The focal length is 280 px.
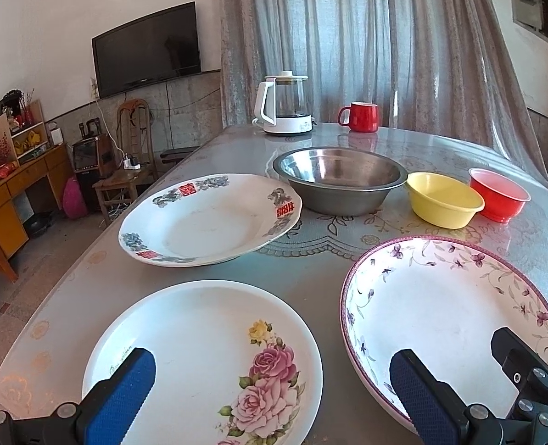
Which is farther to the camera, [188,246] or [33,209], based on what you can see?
[33,209]

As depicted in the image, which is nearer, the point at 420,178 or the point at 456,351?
the point at 456,351

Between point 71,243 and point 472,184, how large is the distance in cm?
251.1

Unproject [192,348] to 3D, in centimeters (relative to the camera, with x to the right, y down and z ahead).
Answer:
(-5.7, 8.6, 17.6)

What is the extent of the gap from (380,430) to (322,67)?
6.503ft

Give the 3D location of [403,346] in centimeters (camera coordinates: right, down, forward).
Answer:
(9.3, 8.4, 17.0)

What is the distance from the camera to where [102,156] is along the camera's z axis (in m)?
2.109

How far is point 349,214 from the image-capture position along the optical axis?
0.331 m

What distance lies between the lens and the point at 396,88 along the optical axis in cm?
163.9

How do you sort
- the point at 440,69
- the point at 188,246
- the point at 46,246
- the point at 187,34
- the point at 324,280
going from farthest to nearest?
1. the point at 46,246
2. the point at 187,34
3. the point at 440,69
4. the point at 188,246
5. the point at 324,280

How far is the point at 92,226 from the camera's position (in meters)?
2.101

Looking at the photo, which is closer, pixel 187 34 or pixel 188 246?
pixel 188 246

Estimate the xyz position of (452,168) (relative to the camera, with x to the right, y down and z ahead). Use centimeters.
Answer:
(39.8, -13.8, 53.8)

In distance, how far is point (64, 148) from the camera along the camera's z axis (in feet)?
7.167

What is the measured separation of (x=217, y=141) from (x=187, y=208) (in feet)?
1.416

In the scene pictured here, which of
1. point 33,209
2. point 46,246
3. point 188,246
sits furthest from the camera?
point 33,209

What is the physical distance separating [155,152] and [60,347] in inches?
91.17

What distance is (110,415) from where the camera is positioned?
5.9 cm

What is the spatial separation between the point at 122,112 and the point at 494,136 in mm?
2773

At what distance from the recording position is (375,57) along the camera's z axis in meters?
1.580

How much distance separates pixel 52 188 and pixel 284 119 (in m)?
2.583

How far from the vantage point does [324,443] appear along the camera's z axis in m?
0.120

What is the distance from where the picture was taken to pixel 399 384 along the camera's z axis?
85 millimetres
